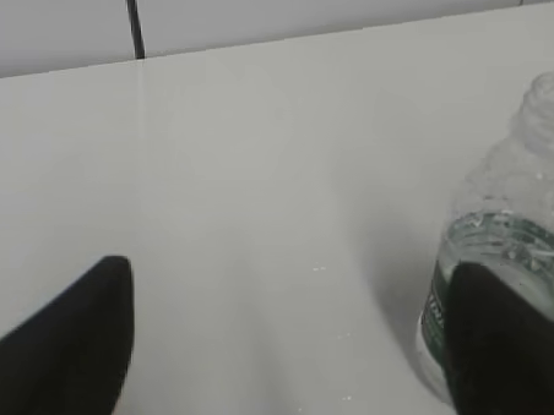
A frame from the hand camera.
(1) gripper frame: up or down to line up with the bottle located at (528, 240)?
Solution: Down.
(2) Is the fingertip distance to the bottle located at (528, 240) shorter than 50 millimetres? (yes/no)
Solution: No.
